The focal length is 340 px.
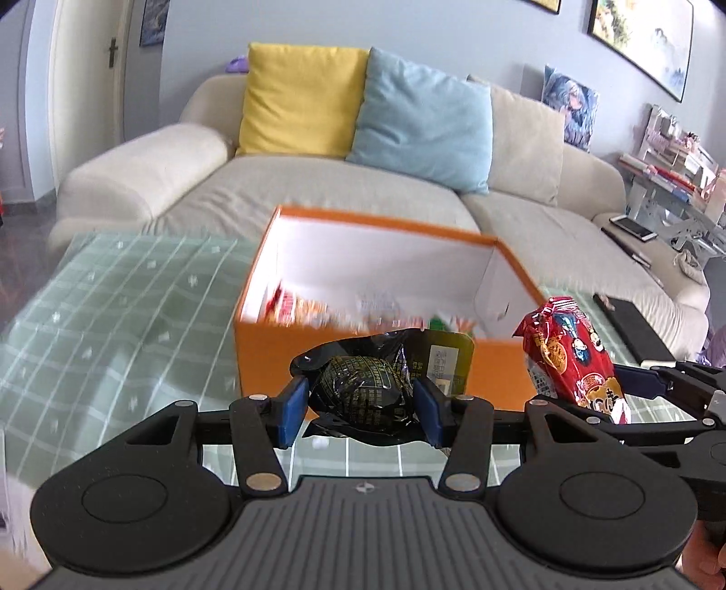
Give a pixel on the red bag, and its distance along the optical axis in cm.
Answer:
(572,354), 16.7 cm

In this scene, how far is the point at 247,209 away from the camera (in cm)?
61.2

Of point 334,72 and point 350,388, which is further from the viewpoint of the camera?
point 334,72

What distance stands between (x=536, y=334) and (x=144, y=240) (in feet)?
1.90

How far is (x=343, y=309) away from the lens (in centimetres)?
42.7

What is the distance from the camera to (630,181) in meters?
1.27

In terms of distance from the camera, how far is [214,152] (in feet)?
2.90

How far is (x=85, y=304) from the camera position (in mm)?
339

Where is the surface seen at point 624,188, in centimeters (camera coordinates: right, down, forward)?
(124.4, -55.2, 120.0)

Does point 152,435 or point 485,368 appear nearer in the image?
point 152,435

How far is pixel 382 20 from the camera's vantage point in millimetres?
973

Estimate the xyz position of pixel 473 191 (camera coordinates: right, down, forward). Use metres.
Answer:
(0.332, -0.340, 0.953)

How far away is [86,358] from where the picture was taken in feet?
0.90

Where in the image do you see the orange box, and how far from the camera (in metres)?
(272, 363), 0.242 metres

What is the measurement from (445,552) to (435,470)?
25.6 cm

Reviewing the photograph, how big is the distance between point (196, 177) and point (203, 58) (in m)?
0.76

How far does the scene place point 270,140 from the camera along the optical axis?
3.049 feet

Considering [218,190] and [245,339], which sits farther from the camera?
[218,190]

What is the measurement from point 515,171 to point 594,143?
723mm

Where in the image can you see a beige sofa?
(318,191)
